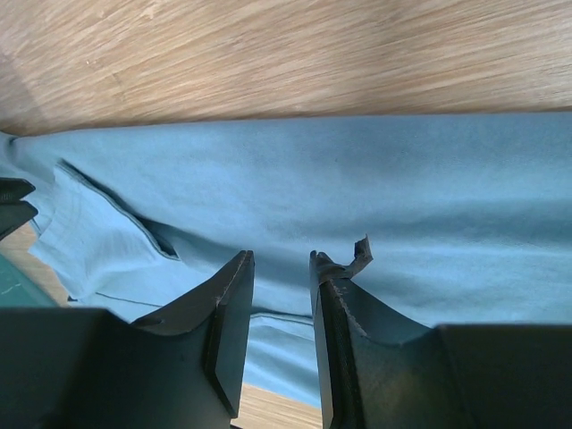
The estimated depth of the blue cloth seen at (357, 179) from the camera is 181 millimeters.
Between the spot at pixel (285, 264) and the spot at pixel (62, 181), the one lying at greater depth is the spot at pixel (62, 181).
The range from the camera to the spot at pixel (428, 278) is 191 millimeters.
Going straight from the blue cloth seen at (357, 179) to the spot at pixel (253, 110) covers 67 millimeters.
